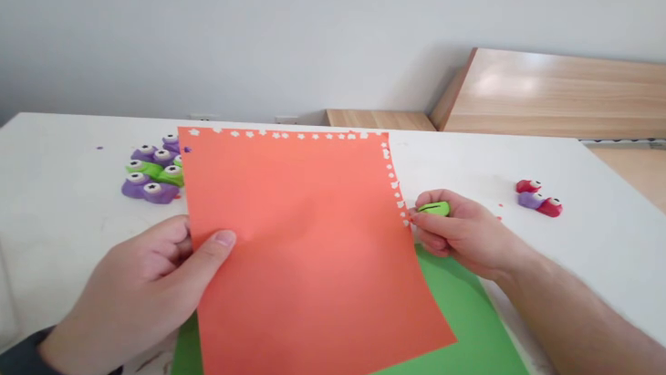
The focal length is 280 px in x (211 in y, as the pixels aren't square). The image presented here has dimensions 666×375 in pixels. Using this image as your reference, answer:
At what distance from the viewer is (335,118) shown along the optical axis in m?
1.02

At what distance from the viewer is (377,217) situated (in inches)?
11.81

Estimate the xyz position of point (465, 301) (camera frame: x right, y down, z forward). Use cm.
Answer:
(14.3, 16.1, 29.5)

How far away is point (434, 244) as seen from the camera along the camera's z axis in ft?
0.96

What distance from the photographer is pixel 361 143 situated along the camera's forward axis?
1.039ft

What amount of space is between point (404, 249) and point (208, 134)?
9.49 inches

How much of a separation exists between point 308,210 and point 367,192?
0.232 feet

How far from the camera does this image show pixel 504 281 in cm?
26.5

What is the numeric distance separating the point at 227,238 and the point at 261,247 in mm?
30

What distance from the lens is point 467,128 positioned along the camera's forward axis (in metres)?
1.05

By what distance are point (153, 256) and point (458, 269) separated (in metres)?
0.30

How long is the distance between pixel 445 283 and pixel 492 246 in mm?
89

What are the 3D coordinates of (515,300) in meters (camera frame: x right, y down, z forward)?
(0.177, 0.144, 0.263)

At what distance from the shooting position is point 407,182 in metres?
0.44

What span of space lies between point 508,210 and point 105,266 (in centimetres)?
46.0

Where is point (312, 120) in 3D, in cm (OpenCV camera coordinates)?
(-7.1, -32.8, 105.0)

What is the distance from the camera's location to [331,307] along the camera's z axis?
251mm

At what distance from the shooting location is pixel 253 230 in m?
0.25
